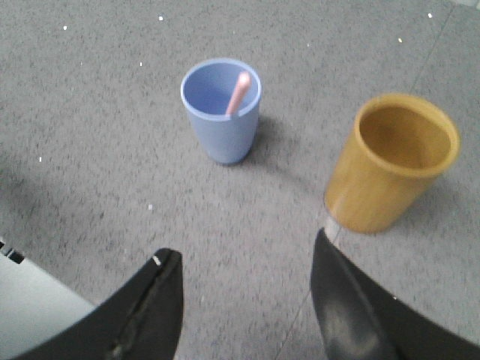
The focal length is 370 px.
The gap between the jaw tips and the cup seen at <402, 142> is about 28.3 cm.
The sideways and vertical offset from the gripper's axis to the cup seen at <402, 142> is 14.9 cm to the right and 2.6 cm down.
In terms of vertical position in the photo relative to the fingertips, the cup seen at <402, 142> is further up.
